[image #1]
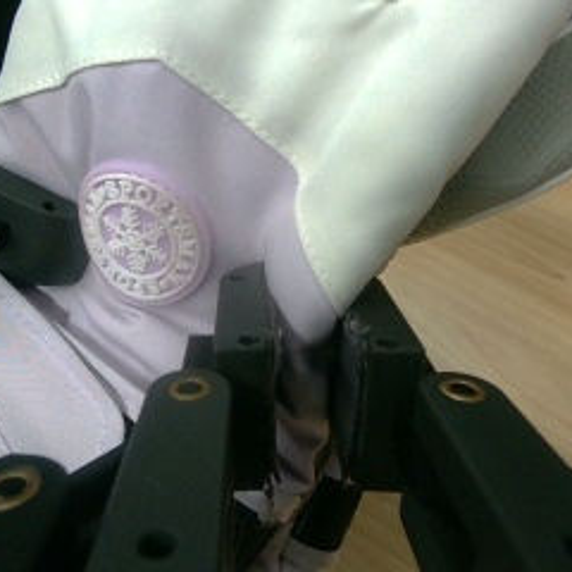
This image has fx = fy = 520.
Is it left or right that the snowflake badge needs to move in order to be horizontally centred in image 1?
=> Right.
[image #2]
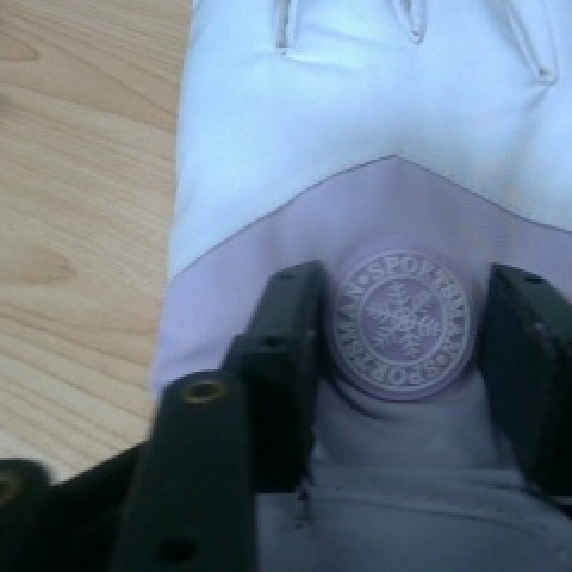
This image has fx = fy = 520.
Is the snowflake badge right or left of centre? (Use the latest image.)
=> Right.
